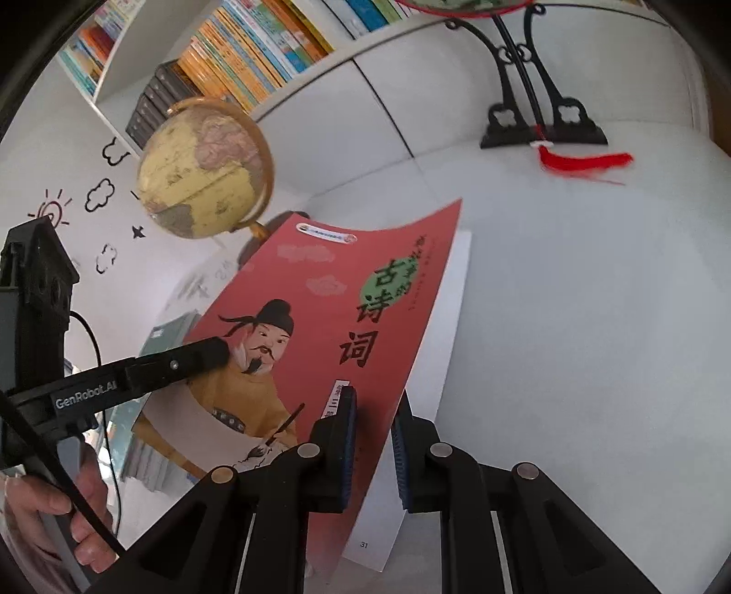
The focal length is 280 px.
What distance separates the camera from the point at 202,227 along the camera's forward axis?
286 mm

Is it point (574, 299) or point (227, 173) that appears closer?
point (574, 299)

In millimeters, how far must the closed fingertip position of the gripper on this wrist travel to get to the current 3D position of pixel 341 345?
46

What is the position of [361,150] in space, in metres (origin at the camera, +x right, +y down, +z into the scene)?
(-0.012, -0.255, 0.357)

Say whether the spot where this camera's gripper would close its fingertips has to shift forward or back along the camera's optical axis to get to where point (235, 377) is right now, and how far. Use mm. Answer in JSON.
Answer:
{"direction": "forward", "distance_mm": 26}

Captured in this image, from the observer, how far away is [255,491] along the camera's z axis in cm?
6.6

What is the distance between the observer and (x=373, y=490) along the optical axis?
127 mm

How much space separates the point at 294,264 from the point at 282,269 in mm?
10

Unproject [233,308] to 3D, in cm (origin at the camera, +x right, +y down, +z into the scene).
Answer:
(-9.5, -1.1, 18.0)

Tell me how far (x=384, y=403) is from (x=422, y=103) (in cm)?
35.9

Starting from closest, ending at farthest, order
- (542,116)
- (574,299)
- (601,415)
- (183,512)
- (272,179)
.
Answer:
(183,512) < (601,415) < (574,299) < (542,116) < (272,179)

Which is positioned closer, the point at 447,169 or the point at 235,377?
the point at 235,377

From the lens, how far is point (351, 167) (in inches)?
15.15

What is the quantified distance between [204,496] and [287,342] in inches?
4.79

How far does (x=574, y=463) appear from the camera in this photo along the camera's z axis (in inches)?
3.38

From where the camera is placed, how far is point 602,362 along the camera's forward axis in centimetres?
10.1

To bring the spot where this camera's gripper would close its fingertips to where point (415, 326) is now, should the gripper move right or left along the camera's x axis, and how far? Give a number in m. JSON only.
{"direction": "right", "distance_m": 0.023}

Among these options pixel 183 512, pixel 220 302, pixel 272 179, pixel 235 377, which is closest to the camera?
pixel 183 512

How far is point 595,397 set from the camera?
95 mm

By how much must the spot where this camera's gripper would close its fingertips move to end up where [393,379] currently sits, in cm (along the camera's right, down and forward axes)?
(1.0, -1.1, 0.0)

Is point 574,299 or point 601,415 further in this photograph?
point 574,299

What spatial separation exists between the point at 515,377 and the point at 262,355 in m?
0.145

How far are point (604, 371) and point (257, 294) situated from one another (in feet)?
0.711

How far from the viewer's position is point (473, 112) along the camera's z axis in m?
0.266

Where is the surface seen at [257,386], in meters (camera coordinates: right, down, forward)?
(-0.066, 0.037, 0.155)

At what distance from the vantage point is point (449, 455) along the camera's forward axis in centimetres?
7.5

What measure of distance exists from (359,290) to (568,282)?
0.437ft
